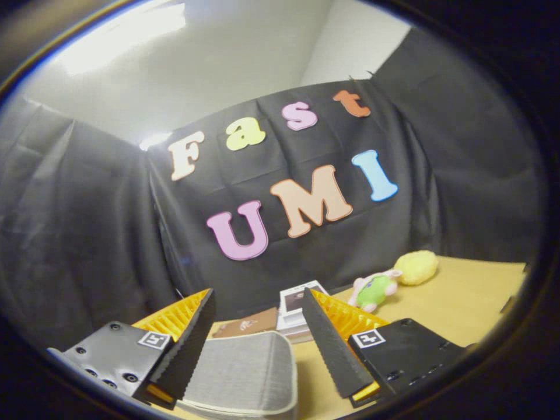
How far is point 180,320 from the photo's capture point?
8.6cm

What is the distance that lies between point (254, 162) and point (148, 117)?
87.1cm

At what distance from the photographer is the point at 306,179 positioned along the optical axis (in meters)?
0.989

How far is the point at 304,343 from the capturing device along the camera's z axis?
0.439 metres

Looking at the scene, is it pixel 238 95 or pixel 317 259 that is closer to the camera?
pixel 317 259

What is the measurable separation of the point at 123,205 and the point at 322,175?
1.141 meters

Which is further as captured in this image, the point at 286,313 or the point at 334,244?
the point at 334,244

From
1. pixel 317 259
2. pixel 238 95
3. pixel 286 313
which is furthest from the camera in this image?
pixel 238 95

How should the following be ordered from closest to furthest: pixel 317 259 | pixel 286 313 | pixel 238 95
pixel 286 313, pixel 317 259, pixel 238 95

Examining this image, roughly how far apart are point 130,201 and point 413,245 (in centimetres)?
165.6

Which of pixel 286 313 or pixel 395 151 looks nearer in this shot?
pixel 286 313

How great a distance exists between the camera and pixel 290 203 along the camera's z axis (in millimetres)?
984

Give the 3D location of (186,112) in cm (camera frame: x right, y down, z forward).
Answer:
(-62.8, -79.7, 105.6)

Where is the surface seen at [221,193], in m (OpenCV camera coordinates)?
(-0.322, -0.108, 1.020)

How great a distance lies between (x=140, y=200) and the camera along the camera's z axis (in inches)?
37.70

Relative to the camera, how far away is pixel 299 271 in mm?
946

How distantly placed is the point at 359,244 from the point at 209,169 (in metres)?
0.964

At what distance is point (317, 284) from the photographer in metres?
0.702

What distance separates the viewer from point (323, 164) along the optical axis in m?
0.990

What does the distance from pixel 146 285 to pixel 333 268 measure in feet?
3.383

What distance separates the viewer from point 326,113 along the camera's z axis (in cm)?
102.3

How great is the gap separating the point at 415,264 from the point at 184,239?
114.2 cm

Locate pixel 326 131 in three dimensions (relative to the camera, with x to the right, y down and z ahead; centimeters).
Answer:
(28.1, -52.5, 100.9)
